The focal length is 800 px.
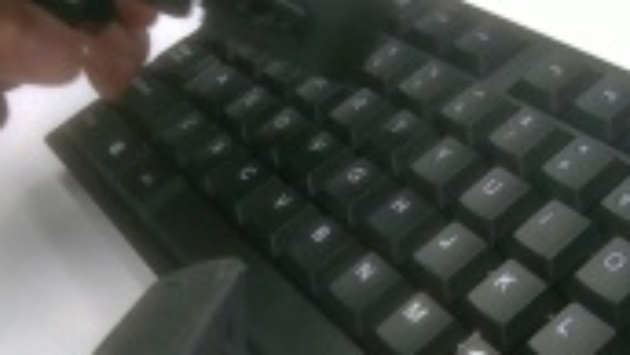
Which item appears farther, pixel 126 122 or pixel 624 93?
pixel 126 122

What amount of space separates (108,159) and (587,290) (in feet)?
0.523

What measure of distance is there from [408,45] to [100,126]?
0.348 ft

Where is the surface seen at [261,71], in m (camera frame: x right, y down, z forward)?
(-0.016, -0.033, 0.263)

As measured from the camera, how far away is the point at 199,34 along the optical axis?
294 millimetres

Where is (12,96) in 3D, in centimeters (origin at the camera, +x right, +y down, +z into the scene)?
(-12.3, -3.2, 34.6)

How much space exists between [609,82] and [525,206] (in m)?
0.044

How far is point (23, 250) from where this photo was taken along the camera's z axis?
0.888 ft

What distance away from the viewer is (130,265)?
248mm

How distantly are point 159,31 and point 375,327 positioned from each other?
0.209 m

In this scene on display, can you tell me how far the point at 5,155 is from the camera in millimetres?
316

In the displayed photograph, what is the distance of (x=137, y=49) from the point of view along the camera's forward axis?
0.822ft

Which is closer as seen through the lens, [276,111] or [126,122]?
[276,111]

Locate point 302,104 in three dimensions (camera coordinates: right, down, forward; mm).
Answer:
(-3, -21, 245)

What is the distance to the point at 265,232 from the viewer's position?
21.0 centimetres

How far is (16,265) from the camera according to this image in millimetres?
266

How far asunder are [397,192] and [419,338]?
0.048 m

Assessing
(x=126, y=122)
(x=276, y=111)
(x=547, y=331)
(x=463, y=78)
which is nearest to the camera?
(x=547, y=331)

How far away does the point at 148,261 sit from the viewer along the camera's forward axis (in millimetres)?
225

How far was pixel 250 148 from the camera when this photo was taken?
24.3 cm

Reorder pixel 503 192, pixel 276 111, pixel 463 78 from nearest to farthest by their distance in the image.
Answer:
pixel 503 192
pixel 463 78
pixel 276 111

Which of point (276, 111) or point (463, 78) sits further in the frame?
point (276, 111)

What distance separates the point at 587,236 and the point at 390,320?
0.157 ft
